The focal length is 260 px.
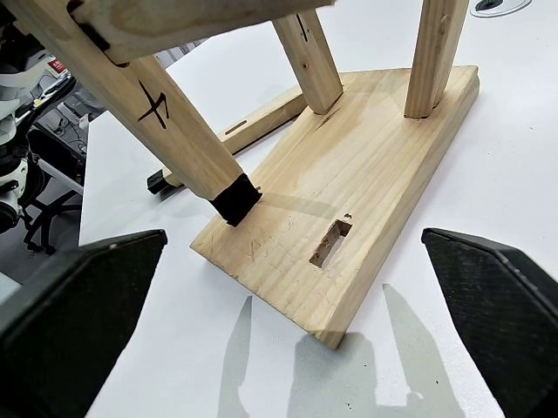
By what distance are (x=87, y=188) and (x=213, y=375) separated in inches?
18.38

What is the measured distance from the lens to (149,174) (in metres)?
0.402

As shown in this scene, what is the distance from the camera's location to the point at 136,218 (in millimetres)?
343

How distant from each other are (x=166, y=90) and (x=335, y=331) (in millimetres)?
170

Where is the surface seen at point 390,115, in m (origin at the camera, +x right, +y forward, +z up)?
(0.081, 0.209, 0.085)

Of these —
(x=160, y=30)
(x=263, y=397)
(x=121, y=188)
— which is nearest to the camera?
(x=160, y=30)

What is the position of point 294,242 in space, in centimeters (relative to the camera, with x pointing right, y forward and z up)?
(0.5, 17.9, -1.4)

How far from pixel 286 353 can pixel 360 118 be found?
7.44 inches

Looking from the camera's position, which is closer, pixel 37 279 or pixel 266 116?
pixel 37 279

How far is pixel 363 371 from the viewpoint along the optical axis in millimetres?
143

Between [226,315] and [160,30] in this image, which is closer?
[160,30]

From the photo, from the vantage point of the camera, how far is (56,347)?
52mm

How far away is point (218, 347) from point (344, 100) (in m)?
0.235

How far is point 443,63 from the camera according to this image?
163 millimetres

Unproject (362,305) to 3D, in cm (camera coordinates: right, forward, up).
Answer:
(4.6, 16.3, -5.1)

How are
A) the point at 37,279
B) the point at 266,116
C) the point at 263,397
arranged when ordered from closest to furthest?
the point at 37,279
the point at 263,397
the point at 266,116

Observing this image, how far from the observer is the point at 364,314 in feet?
0.522

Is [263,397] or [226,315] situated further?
[226,315]

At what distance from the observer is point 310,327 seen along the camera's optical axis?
0.467 feet

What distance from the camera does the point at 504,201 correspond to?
0.163 meters

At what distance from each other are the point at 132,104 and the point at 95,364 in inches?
5.34

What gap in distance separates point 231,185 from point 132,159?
1.203ft

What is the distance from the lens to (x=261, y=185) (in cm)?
23.0
